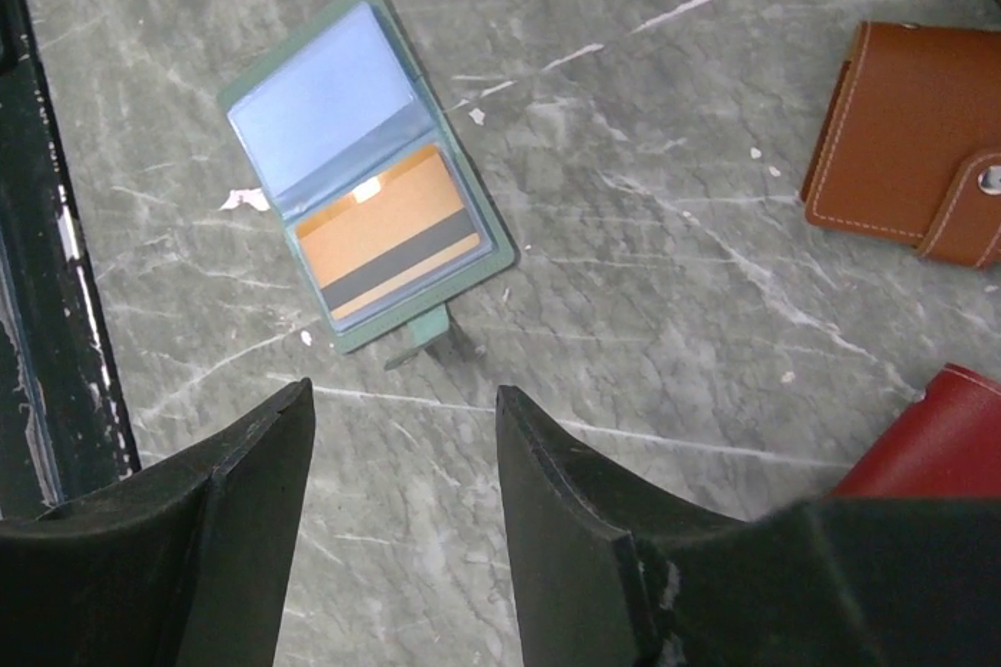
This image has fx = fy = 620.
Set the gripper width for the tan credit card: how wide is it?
approx. 54 mm

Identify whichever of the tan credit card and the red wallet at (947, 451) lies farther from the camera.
the tan credit card

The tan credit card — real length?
approx. 86 mm

